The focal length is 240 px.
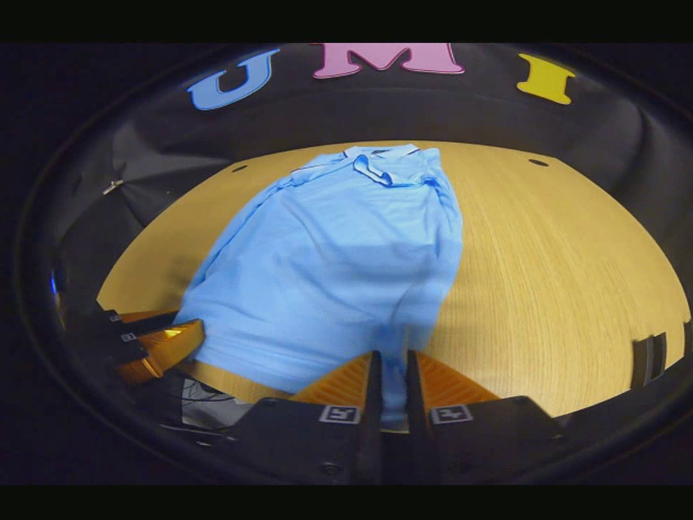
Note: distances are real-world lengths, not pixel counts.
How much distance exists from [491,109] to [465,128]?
113mm

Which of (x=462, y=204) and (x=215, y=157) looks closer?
(x=462, y=204)

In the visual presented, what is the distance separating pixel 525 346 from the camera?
0.416 ft

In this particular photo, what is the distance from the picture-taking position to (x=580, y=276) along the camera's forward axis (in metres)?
0.153

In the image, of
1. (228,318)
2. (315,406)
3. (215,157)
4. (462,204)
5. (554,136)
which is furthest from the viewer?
(215,157)

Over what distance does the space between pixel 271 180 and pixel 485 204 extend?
0.442 metres

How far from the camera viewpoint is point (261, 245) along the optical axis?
0.933 ft

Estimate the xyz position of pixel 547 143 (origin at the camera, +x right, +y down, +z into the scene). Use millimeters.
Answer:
(620, -453, 441)

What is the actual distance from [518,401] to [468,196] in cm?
32.1

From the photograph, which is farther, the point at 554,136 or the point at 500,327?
the point at 554,136

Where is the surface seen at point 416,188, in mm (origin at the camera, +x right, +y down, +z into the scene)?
(103, -125, 327)

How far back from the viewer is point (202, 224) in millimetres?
396

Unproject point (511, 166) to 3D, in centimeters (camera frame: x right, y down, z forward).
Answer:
(35.5, -24.7, 37.9)

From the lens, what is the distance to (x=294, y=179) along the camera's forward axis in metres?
0.422

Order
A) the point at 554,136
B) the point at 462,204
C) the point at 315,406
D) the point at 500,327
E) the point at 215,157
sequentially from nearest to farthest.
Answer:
the point at 315,406, the point at 500,327, the point at 462,204, the point at 554,136, the point at 215,157

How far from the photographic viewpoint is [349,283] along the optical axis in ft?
0.695

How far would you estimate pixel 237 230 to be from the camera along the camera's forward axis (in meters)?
0.328

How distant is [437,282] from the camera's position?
0.623 feet

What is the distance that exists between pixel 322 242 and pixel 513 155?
58.6 cm

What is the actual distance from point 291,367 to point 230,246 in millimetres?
215

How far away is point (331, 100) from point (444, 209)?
0.547 meters

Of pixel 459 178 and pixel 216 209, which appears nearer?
pixel 459 178

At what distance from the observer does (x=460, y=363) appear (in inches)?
5.30
